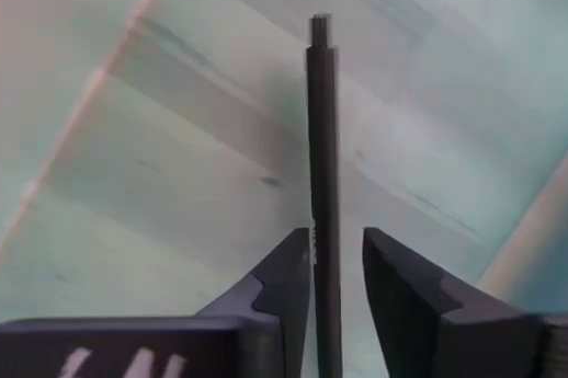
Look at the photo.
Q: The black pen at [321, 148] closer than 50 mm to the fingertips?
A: yes
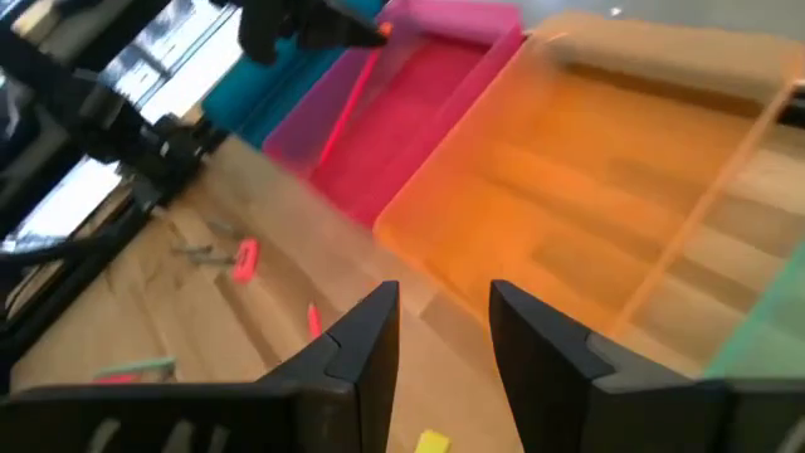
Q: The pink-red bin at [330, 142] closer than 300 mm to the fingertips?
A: no
